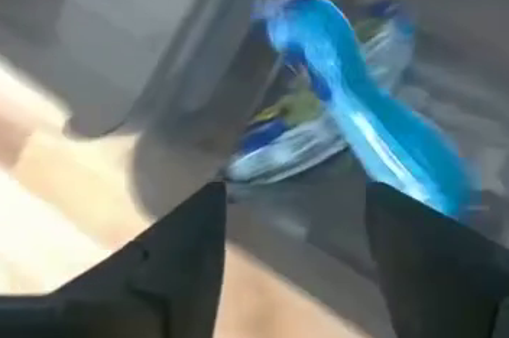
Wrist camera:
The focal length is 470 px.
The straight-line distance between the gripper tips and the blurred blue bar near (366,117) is 8.7cm.
